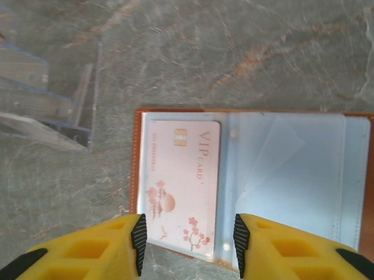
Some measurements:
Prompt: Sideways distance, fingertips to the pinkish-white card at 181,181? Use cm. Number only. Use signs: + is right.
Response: -0.6

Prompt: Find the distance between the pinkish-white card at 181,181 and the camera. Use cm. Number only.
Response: 15.4

